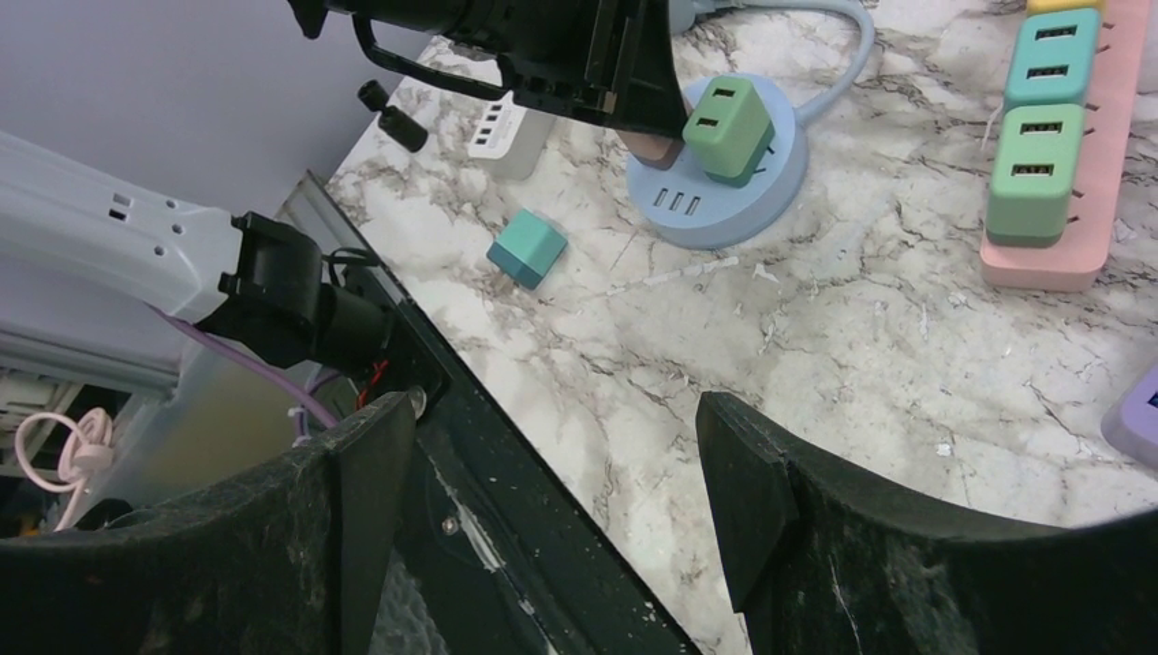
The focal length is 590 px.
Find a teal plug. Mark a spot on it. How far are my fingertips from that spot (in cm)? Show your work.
Where the fingertips would meet: at (556, 404), depth ~ 14.9 cm
Teal plug: at (529, 246), depth ~ 41.6 cm
Forward = object depth - fingertip depth = 41.6 - 14.9 = 26.7 cm
Right of the fingertips ~ -3.1 cm
Down from the fingertips ~ -7.8 cm
Distance = sqrt(forward**2 + right**2 + down**2) = sqrt(26.7**2 + (-3.1)**2 + (-7.8)**2) = 28.0 cm
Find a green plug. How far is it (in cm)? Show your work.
Pixel: (729, 130)
Edge pixels: (706, 173), (753, 87)
Apparent size = sqrt((753 - 706)**2 + (173 - 87)**2) = 98 px
True size ~ 4.9 cm
Distance from the camera = focal length * true size / apparent size = 590 * 4.9 / 98 = 29.5 cm
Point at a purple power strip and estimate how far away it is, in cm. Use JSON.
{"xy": [1120, 435], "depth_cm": 22.5}
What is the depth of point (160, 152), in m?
0.588
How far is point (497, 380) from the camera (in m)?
0.427
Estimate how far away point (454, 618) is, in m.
0.376
